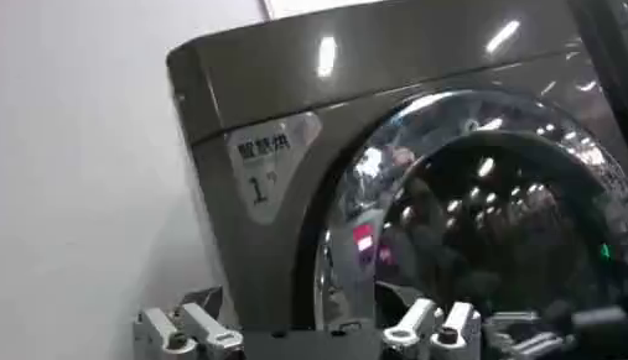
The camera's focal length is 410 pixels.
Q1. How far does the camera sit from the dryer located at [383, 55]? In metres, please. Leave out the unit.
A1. 0.609

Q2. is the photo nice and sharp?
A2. no, it's a bit blurry and low quality.

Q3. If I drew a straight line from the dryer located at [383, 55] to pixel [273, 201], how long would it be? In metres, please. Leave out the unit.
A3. 0.271

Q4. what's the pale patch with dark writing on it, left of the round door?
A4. it's a label or sticker with chinese characters on it.

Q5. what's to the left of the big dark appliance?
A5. there's a plain white wall to its left.

